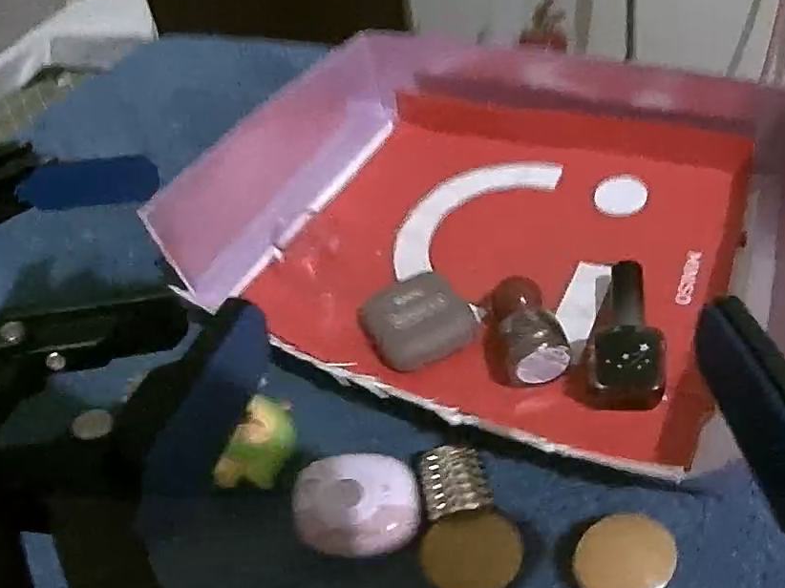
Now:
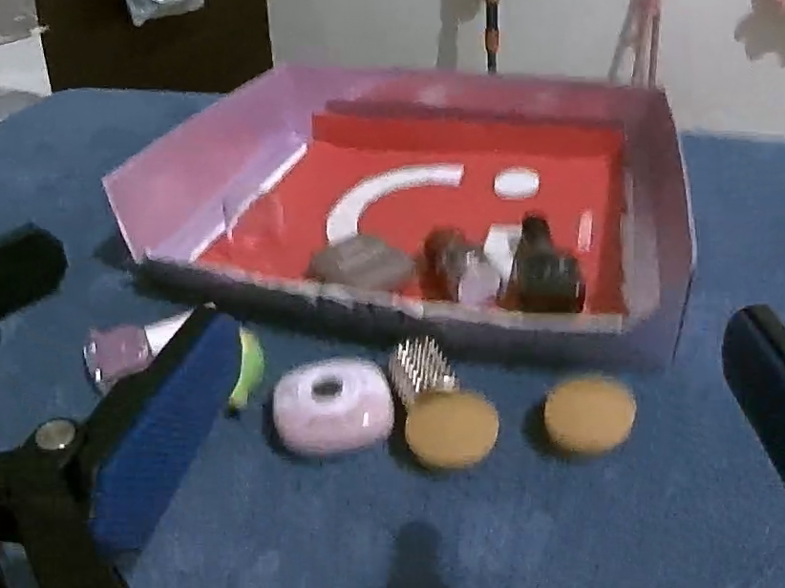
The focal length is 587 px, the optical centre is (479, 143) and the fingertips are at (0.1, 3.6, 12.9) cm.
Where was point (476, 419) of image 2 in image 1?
[498, 549]
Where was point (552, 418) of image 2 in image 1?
[580, 561]
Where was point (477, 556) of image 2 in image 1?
out of view
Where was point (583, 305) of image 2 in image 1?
[659, 401]
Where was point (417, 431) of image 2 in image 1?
[433, 554]
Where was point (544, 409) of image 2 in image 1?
[576, 547]
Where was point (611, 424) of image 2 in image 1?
[643, 575]
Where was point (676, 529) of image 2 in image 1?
out of view
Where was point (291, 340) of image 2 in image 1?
[333, 400]
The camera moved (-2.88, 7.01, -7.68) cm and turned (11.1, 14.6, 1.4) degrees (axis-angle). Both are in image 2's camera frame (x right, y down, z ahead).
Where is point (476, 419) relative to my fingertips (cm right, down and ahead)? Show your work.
In image 1: (498, 549)
Lens distortion: too large to triangulate
Depth ≈ 21.8 cm
Right of the camera ≈ -0.1 cm
Down from the camera ≈ 11.1 cm
From the fingertips = (right, down, depth) - fingertips = (-0.1, 11.1, 21.8) - (0.1, 3.6, 12.9) = (-0.2, 7.5, 8.9) cm
Would the fingertips close on that exact spot? no
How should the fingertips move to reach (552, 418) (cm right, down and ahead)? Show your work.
In image 1: (580, 561)
Lens distortion: too large to triangulate
Depth ≈ 21.9 cm
Right of the camera ≈ 3.0 cm
Down from the camera ≈ 11.2 cm
From the fingertips = (right, down, depth) - fingertips = (3.0, 11.2, 21.9) - (0.1, 3.6, 12.9) = (2.9, 7.6, 9.0) cm
Would the fingertips close on that exact spot? no
